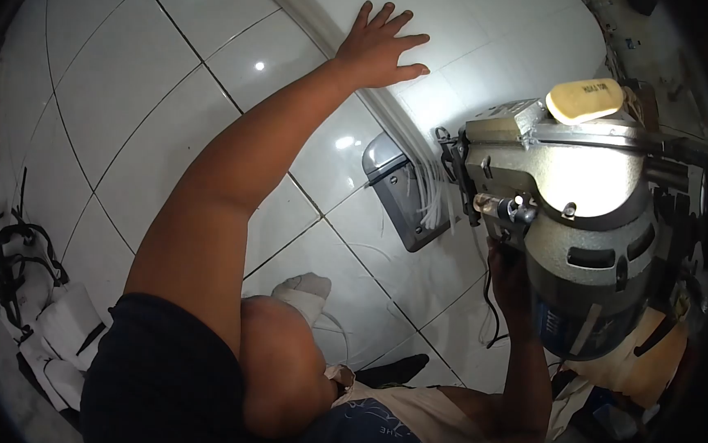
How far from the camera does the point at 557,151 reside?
14.4 centimetres

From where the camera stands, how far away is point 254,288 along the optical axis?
0.492 meters

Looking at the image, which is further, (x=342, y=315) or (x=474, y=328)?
(x=474, y=328)

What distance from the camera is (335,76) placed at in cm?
25.3

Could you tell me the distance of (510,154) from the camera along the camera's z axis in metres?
0.198

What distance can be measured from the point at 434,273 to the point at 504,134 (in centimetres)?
43.2

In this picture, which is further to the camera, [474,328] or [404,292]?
[474,328]

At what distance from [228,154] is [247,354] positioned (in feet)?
0.540

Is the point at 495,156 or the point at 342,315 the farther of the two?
the point at 342,315

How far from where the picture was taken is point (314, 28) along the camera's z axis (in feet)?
1.147

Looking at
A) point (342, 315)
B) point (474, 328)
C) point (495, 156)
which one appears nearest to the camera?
point (495, 156)

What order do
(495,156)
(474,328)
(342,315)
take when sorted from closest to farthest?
(495,156) < (342,315) < (474,328)

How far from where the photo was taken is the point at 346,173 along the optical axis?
47.0 centimetres

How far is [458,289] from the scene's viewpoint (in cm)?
61.3

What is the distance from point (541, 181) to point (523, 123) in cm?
5.5

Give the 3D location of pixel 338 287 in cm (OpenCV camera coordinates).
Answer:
(-3.3, 14.2, 52.8)

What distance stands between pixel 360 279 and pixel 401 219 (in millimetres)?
154

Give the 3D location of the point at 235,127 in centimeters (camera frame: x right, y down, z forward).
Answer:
(-11.4, -9.2, 21.3)

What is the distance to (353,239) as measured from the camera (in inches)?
20.02

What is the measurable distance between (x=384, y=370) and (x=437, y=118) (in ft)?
2.113

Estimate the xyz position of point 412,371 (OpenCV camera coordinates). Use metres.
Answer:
(0.182, 0.445, 0.638)

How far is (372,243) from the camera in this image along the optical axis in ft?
1.699

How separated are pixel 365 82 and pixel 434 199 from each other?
0.787ft
